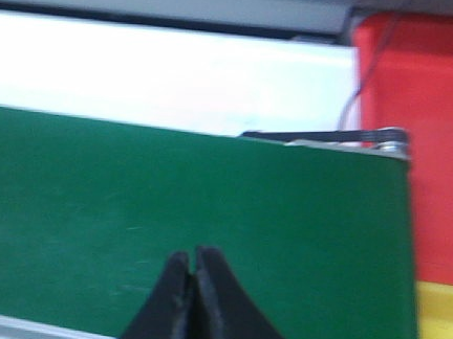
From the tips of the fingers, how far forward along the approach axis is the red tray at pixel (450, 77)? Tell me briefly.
Around 371 mm forward.
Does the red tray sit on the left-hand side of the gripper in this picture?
No.
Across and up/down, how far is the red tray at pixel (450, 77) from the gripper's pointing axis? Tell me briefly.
The gripper should go 232 mm right and 34 mm down.
